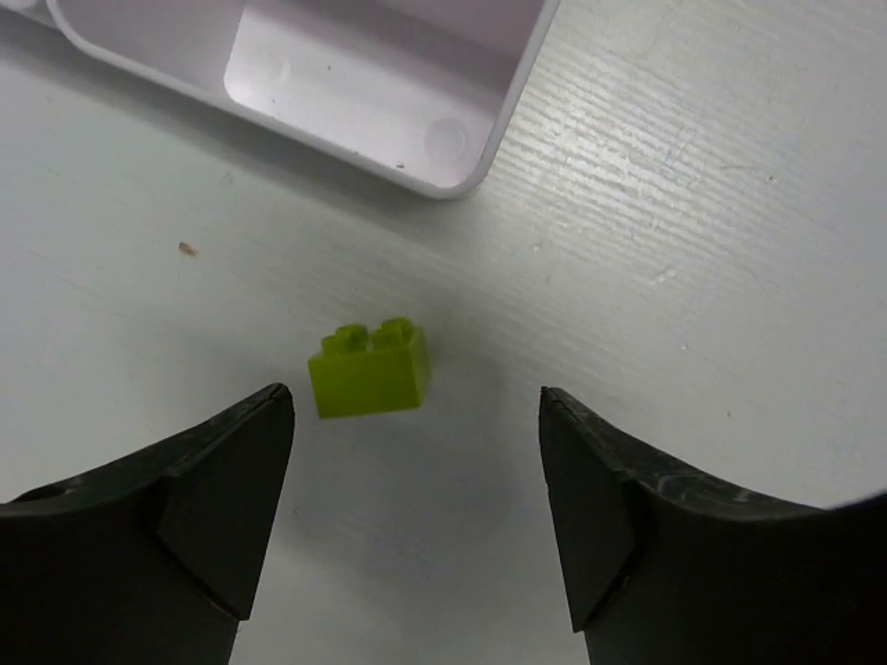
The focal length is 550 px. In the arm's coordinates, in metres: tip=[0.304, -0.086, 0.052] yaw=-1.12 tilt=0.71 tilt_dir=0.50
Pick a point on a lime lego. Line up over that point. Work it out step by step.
Lime lego: at (369, 367)
Going straight down, the gripper lands at: (417, 386)
Error right in the image ≈ -0.014 m
Error up in the image ≈ 0.006 m
Image right, in the arm's axes = (cos(yaw), sin(yaw)) = (cos(-1.12), sin(-1.12)) = (0.436, -0.900)
Image up, in the arm's axes = (-sin(yaw), cos(yaw)) = (0.900, 0.436)
Move = error right × image right + error up × image up = -0.014 × (0.436, -0.900) + 0.006 × (0.900, 0.436) = (-0.001, 0.015) m
New position = tip + move = (0.304, -0.086) + (-0.001, 0.015) = (0.303, -0.071) m
Distance to move = √((-0.001)² + 0.015²) = 0.015 m
Lined up to begin with (within 0.02 m)? 0.015 < 0.02, so yes
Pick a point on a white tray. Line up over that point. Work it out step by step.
White tray: at (464, 153)
Going straight down, the gripper lands at: (417, 386)
Error right in the image ≈ 0.013 m
Error up in the image ≈ 0.070 m
Image right, in the arm's axes = (cos(yaw), sin(yaw)) = (cos(-1.12), sin(-1.12)) = (0.436, -0.900)
Image up, in the arm's axes = (-sin(yaw), cos(yaw)) = (0.900, 0.436)
Move = error right × image right + error up × image up = 0.013 × (0.436, -0.900) + 0.070 × (0.900, 0.436) = (0.069, 0.019) m
New position = tip + move = (0.304, -0.086) + (0.069, 0.019) = (0.373, -0.067) m
Distance to move = √(0.069² + 0.019²) = 0.072 m
Lined up to begin with (within 0.02 m)? 0.072 ≥ 0.02, so no
